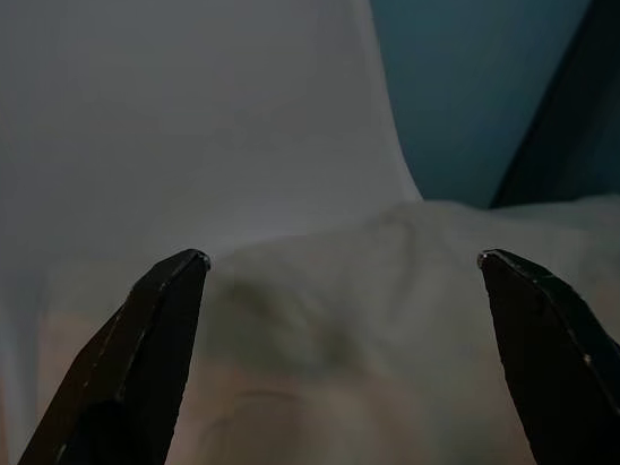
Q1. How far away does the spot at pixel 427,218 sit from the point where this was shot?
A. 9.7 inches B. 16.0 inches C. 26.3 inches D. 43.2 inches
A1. B

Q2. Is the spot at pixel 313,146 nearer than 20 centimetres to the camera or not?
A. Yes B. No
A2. B

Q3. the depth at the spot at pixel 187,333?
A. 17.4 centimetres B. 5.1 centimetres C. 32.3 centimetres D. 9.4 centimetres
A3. D

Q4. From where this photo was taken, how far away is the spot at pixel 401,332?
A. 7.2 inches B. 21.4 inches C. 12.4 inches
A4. C

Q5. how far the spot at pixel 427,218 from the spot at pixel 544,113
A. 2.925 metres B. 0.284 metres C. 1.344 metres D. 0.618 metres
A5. B

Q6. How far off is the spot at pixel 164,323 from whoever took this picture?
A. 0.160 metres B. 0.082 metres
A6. B

